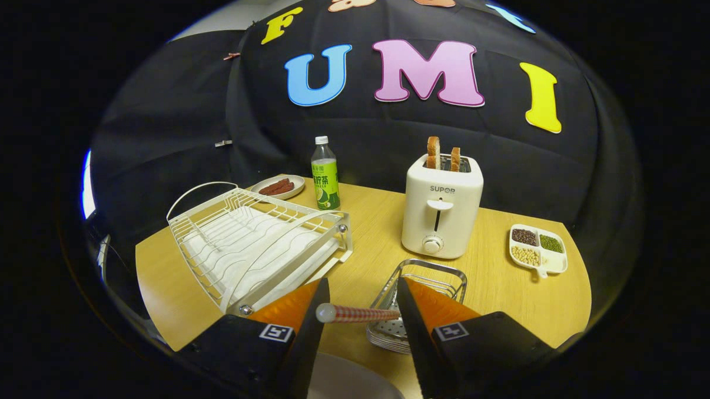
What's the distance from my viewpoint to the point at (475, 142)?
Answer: I'd estimate 46.7 cm.
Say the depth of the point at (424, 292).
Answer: Maybe 10.8 cm.
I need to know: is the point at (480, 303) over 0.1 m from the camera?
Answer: yep
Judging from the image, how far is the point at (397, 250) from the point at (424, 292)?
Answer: About 23.2 cm, straight-line.
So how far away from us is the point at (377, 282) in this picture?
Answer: The point at (377, 282) sits about 26.8 cm away.
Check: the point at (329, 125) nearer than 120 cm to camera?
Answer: yep
